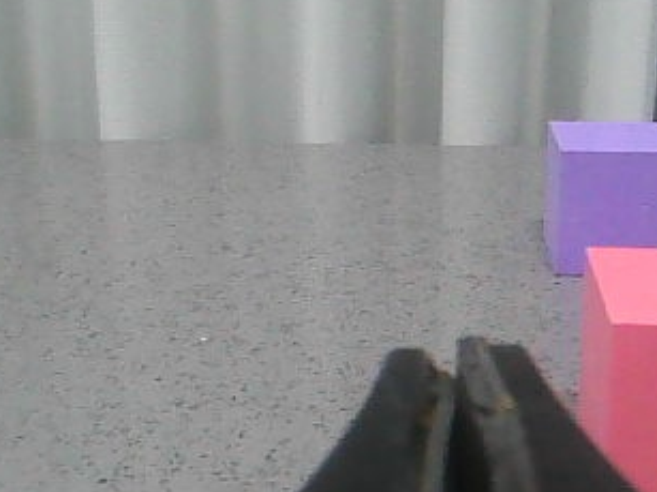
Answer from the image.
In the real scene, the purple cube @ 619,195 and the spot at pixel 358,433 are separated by fifteen inches, point to point.
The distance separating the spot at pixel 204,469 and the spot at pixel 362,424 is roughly nine inches.
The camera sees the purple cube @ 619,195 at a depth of eighteen inches.
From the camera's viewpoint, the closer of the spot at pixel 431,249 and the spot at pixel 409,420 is the spot at pixel 409,420.
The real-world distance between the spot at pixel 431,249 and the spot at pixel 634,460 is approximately nine inches.
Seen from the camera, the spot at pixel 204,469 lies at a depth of thirteen inches.
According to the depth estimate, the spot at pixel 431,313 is seventeen inches from the camera.
